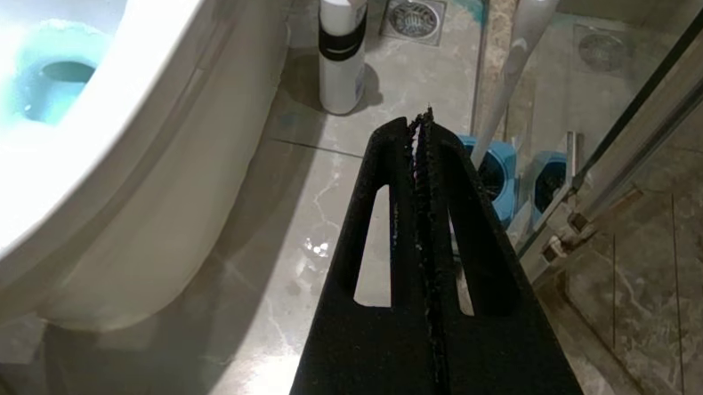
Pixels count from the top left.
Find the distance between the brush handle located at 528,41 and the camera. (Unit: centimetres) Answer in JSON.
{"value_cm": 44.3}
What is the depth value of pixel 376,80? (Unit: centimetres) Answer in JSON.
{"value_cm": 89.5}
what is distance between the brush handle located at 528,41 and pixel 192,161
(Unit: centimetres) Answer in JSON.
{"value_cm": 38.7}
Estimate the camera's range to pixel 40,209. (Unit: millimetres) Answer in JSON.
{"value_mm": 347}
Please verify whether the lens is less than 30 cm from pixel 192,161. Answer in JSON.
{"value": false}
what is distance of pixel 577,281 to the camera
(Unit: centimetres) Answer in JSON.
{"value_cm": 74.2}
